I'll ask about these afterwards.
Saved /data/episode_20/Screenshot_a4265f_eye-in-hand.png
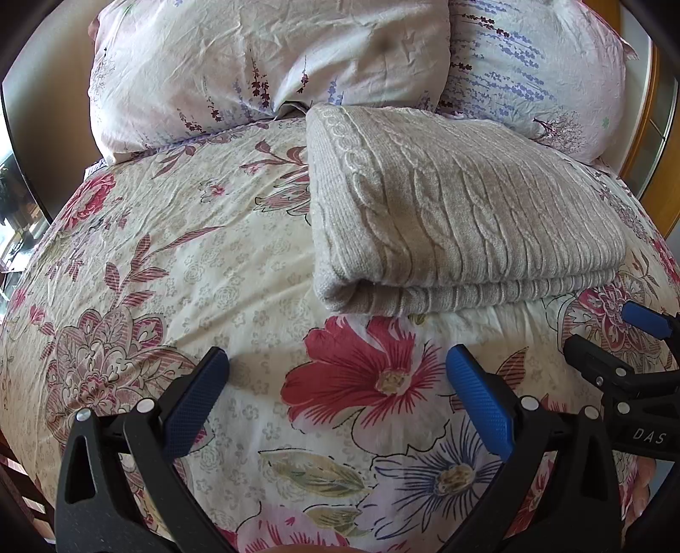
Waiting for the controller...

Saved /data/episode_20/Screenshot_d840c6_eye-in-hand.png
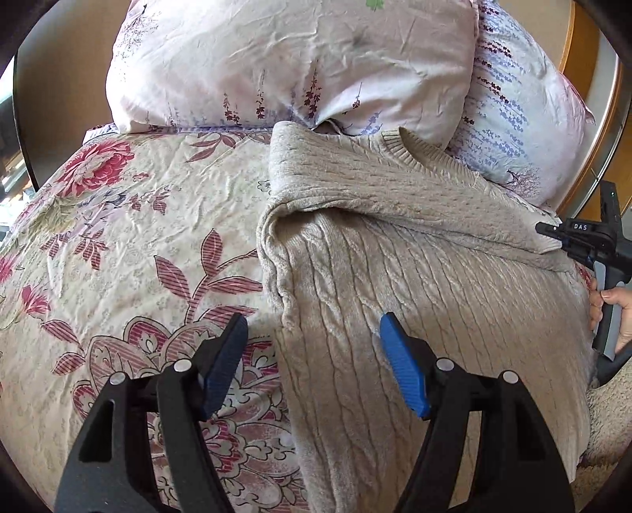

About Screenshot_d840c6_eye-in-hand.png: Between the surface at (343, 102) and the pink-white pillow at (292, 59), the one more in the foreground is the pink-white pillow at (292, 59).
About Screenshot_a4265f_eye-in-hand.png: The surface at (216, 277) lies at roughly 13.4cm from the camera.
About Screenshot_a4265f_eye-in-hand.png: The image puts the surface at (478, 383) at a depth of 7.9cm.
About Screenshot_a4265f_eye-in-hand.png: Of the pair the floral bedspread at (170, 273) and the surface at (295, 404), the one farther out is the floral bedspread at (170, 273).
